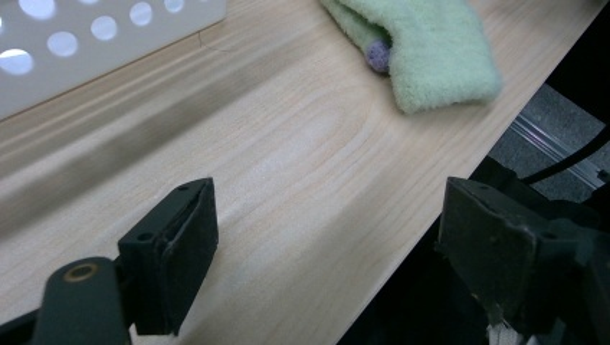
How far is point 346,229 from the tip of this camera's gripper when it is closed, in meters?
0.016

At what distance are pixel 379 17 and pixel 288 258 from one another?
0.414ft

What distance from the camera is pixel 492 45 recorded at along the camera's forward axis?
7.41 inches

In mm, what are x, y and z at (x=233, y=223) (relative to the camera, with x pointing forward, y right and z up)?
(109, -24, -18)

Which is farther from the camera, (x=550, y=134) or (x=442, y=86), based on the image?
(x=550, y=134)

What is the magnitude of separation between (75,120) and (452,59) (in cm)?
16.6

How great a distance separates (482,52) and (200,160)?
0.481 feet

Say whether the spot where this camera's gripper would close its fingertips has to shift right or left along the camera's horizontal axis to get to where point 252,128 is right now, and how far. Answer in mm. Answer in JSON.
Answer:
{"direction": "left", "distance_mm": 32}

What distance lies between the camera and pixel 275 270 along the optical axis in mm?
104

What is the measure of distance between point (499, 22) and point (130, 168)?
0.231 meters

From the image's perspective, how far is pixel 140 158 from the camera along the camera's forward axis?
114mm

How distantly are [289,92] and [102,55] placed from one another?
0.076 m

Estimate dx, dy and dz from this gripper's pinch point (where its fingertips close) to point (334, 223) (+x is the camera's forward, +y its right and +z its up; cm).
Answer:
(0.4, 0.1, -1.3)

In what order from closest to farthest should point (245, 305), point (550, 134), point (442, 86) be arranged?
1. point (245, 305)
2. point (442, 86)
3. point (550, 134)

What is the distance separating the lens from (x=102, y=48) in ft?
0.392

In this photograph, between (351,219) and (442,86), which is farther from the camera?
(442,86)

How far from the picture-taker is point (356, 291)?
0.106 metres

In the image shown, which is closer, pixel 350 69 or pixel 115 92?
pixel 115 92

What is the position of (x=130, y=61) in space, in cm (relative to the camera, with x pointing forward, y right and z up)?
(13.3, -7.4, 4.8)

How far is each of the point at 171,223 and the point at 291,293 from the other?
52 millimetres

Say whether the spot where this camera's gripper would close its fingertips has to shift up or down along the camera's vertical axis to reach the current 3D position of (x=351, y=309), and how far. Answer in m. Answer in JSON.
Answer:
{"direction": "down", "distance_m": 0.039}

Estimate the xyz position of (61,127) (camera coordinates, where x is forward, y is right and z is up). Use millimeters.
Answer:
(114, -90, 17)

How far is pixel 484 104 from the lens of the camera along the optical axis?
0.532 feet

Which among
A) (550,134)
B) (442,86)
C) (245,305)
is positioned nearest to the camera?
(245,305)

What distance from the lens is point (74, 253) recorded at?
9.6 centimetres

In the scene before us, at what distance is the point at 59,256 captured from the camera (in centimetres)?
9.5

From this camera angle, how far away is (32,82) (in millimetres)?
110
